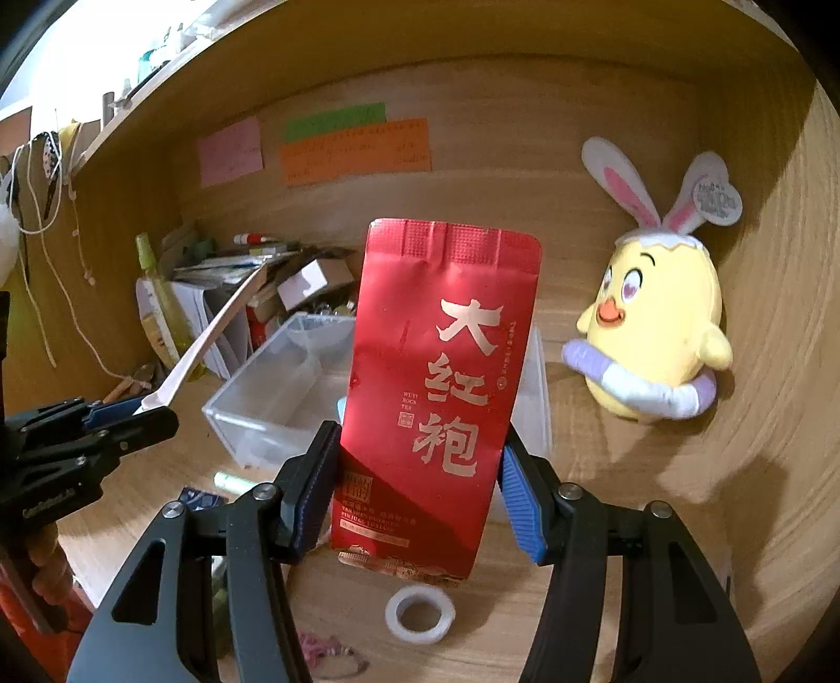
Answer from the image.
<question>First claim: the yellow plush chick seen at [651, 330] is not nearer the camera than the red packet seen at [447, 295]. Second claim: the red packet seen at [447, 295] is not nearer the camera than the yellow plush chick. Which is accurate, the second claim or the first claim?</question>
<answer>the first claim</answer>
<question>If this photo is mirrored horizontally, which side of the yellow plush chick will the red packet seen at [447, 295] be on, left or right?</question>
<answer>right</answer>
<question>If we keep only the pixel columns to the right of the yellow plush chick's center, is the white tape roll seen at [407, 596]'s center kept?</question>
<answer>no</answer>
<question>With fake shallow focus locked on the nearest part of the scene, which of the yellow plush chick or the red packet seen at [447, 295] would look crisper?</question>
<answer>the red packet</answer>
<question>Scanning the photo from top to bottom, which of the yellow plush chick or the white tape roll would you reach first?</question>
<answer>the yellow plush chick</answer>
